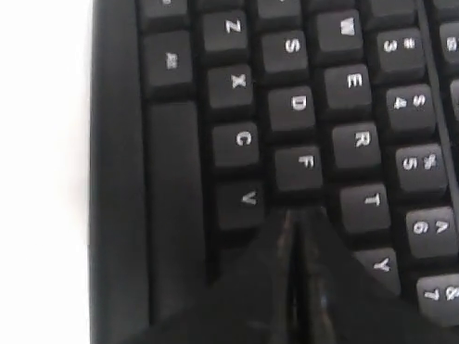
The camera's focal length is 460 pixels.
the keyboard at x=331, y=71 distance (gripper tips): 6.5 centimetres
